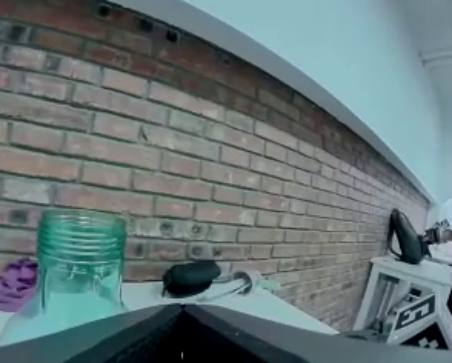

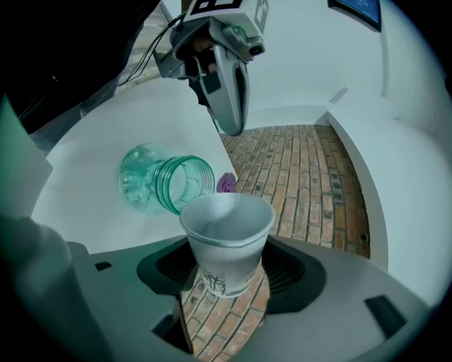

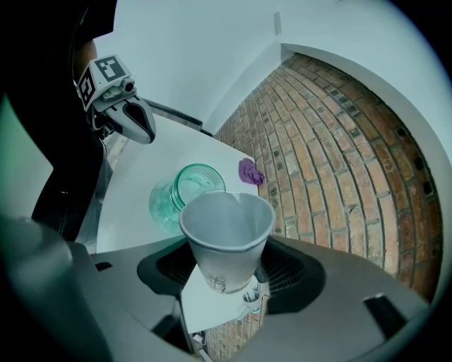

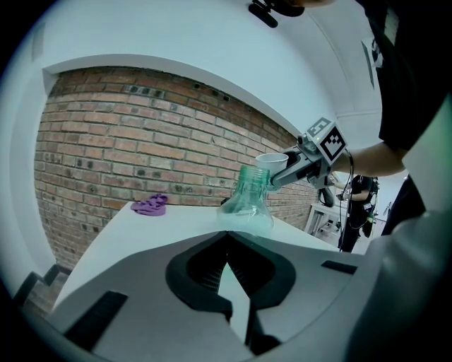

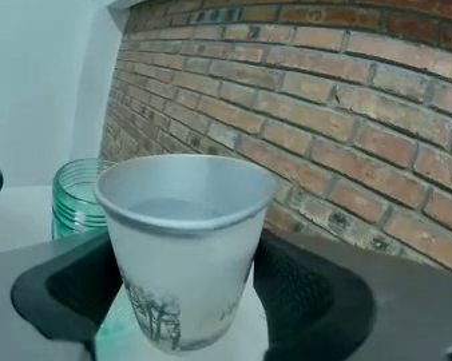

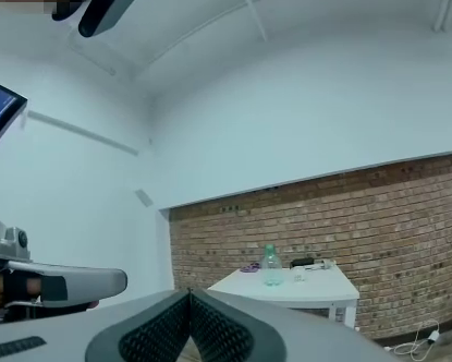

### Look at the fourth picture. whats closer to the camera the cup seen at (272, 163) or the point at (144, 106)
The cup seen at (272, 163) is closer to the camera.

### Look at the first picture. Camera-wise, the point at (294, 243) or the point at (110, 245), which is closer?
I'd say the point at (110, 245).

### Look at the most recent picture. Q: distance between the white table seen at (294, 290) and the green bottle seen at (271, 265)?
Around 19.1 cm.

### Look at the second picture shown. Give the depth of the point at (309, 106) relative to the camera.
Approximately 73.9 cm.

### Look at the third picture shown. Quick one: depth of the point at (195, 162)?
It's roughly 39.7 cm from the lens.

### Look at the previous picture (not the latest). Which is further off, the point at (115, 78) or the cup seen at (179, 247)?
I'd go with the point at (115, 78).

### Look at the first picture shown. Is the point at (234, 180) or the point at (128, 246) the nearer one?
The point at (128, 246) is closer.

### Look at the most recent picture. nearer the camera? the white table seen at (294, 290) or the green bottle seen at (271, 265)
The white table is closest.

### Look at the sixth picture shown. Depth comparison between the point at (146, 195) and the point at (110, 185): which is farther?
The point at (146, 195), it's more distant.

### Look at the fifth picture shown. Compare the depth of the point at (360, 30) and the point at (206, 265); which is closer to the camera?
I'd say the point at (206, 265).

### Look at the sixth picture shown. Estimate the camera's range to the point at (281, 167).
Its depth is about 130.8 cm.

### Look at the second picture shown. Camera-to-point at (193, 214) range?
Looks like 8.4 cm.

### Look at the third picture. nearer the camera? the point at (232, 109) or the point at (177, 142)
Looks like the point at (177, 142).

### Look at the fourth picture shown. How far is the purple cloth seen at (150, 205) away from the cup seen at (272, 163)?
It's about 47.4 cm.

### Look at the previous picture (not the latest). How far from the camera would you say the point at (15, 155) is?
Somewhere near 90.0 cm.

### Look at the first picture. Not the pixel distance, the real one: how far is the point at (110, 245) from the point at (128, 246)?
About 43.9 cm apart.

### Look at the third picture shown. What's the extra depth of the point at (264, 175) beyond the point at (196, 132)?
About 9.6 cm further away.

